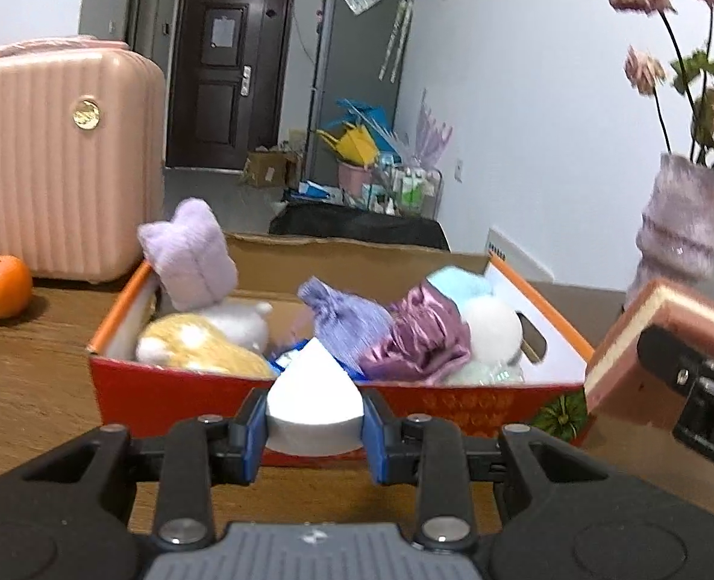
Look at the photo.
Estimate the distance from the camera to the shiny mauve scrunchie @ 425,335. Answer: 271 mm
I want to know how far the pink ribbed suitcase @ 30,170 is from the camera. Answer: 330 mm
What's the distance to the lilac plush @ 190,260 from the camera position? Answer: 276 mm
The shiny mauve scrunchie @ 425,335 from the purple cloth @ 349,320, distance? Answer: 96 mm
